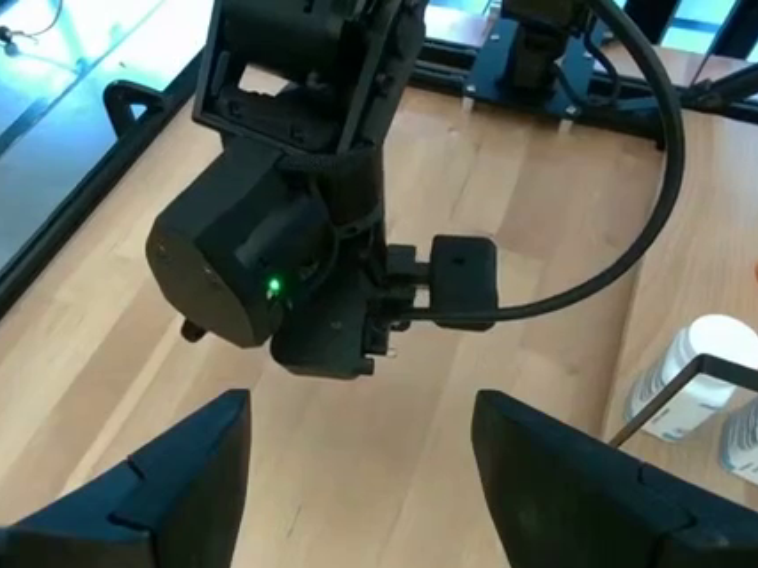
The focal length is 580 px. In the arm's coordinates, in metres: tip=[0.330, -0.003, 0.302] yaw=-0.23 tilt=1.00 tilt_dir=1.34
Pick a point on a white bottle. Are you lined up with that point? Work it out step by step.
White bottle: pixel (716, 336)
Spot straight below the gripper: below the picture
Error right in the picture ≈ 0.221 m
Error up in the picture ≈ 0.141 m
Picture right, in the arm's axes = (cos(yaw), sin(yaw)) = (cos(-0.23), sin(-0.23)) = (0.974, -0.228)
Picture up, in the arm's axes = (-sin(yaw), cos(yaw)) = (0.228, 0.974)
Move = error right * picture right + error up * picture up = 0.221 * (0.974, -0.228) + 0.141 * (0.228, 0.974) = (0.247, 0.087) m
Goal = tip + move = (0.330, -0.003) + (0.247, 0.087) = (0.577, 0.084) m
Distance to move = sqrt(0.247^2 + 0.087^2) = 0.262 m
Lined up (within 0.02 m)? 0.262 >= 0.02, so no
